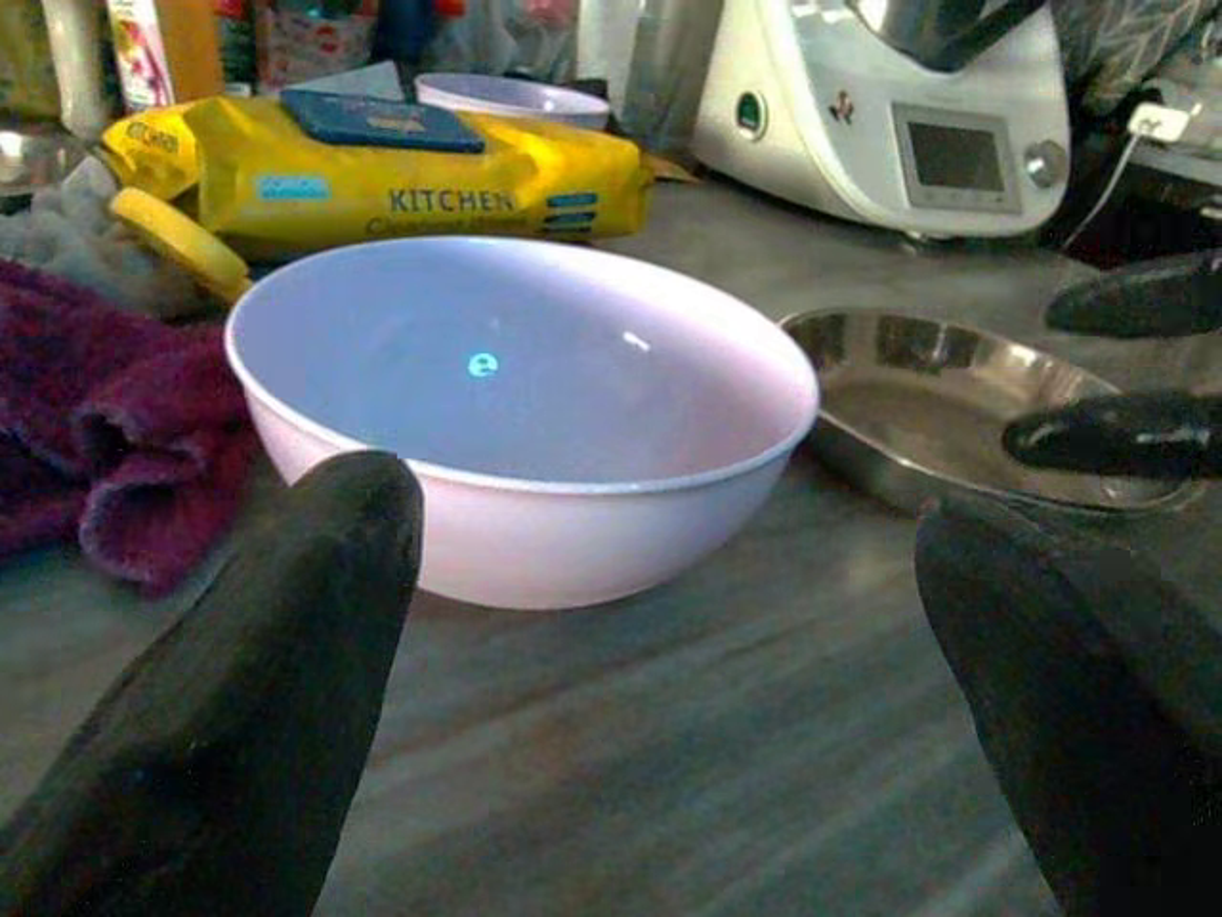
[INFO] the bowl at pixel x=592, y=411_width: 11.2 cm
[INFO] the bowl at pixel x=592, y=411 distance from viewpoint: 25.0 cm
